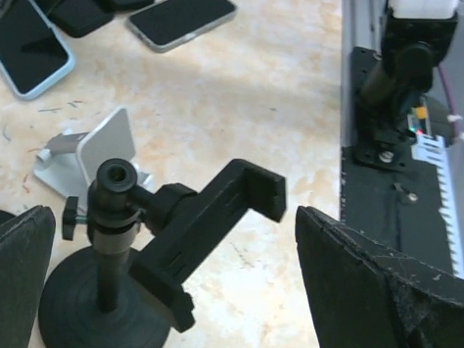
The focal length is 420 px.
What lateral correction lines the TCP up with the black phone stand at column 117, row 223 in centimeters?
2.6 centimeters left
From fingertips to the empty tilted clamp at column 210, row 223, what's the distance in centimeters?
About 2.6 centimeters
Looking down the gripper's axis, how far ahead of the tips is the black phone stand at column 117, row 223 in centimeters?
About 2.6 centimeters
